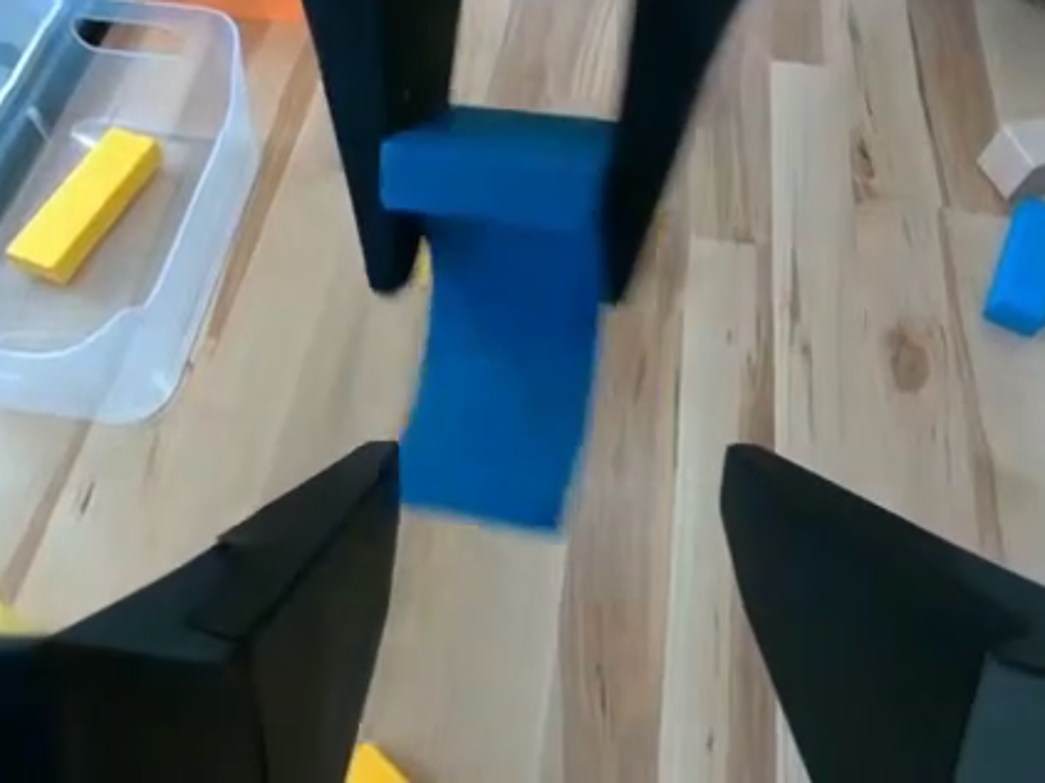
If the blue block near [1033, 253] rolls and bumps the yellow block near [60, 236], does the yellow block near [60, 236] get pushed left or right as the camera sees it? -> left
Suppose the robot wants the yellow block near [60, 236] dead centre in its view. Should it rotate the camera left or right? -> left
